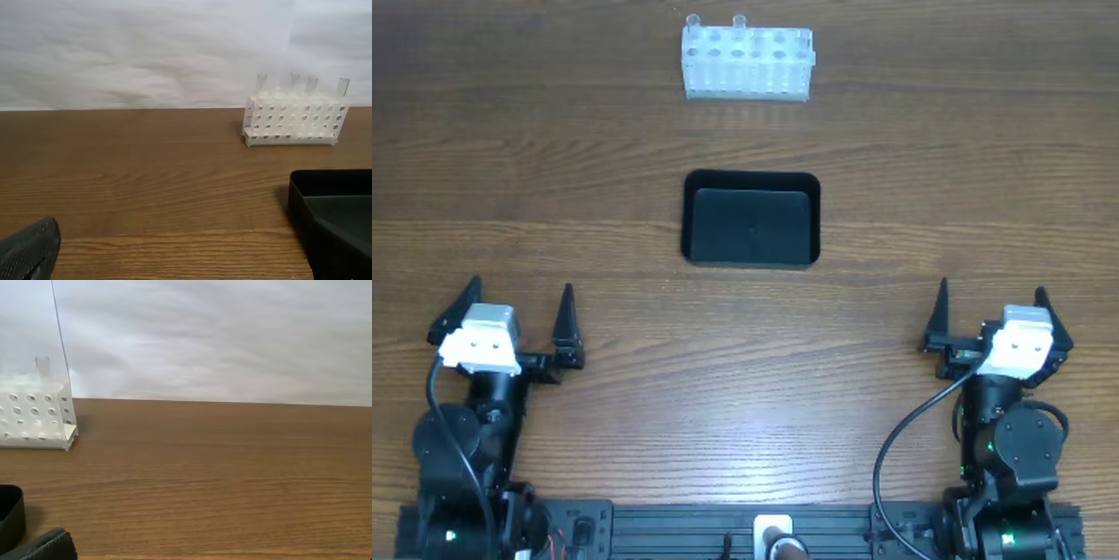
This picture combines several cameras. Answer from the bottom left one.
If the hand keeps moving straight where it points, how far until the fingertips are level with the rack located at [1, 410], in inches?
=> In the gripper's forward direction, the gap from the tips to the rack located at [1, 410] measures 11.4 inches.
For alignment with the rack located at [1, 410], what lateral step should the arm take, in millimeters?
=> Laterally, the rack located at [1, 410] lies away from the gripper tips by 322 millimeters left.
